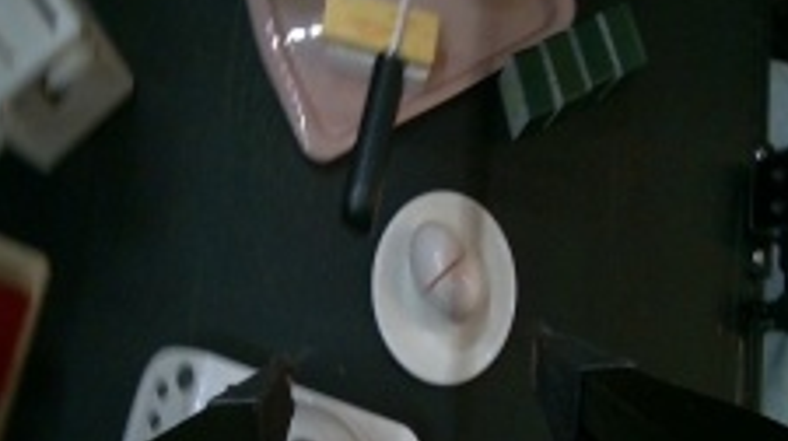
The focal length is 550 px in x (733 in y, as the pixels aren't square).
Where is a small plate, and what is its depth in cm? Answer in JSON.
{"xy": [436, 351], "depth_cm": 42.2}
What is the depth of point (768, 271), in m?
0.45
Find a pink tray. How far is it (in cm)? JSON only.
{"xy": [481, 22], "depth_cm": 45.8}
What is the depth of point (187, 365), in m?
0.42
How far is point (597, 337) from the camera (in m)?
0.44
